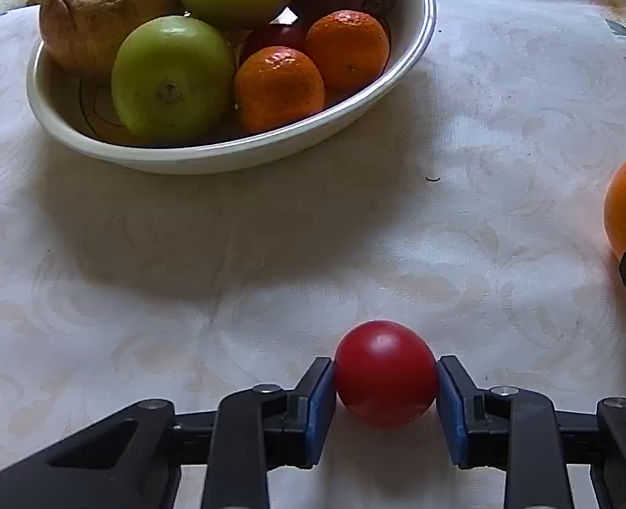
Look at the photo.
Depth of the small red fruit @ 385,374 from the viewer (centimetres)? around 13.2 centimetres
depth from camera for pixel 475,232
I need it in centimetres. around 18.6 centimetres
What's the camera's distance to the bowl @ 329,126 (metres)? around 0.182 metres
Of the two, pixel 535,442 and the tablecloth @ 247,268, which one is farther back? the tablecloth @ 247,268
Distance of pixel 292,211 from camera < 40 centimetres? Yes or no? yes
